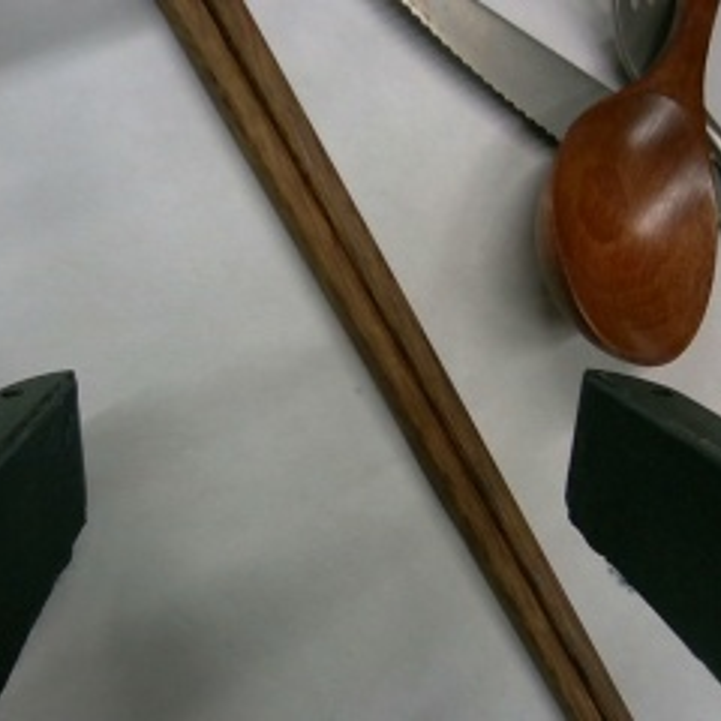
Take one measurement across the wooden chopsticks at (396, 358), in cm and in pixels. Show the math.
Actual span ≈ 1.2 cm
Opposite edges: (375, 371), (427, 342)
Span in pixels = √((427 - 375)² + (371 - 342)²) = 60 px
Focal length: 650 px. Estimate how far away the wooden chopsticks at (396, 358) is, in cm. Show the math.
Depth = focal length × actual span / span in pixels = 650 × 1.2 / 60 = 13.0 cm
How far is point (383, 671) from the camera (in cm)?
11.9
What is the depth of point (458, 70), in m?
0.147
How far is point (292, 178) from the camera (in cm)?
12.8
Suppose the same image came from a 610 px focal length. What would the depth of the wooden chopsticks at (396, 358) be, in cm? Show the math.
Depth = focal length × actual span / span in pixels = 610 × 1.2 / 60 = 12.2 cm
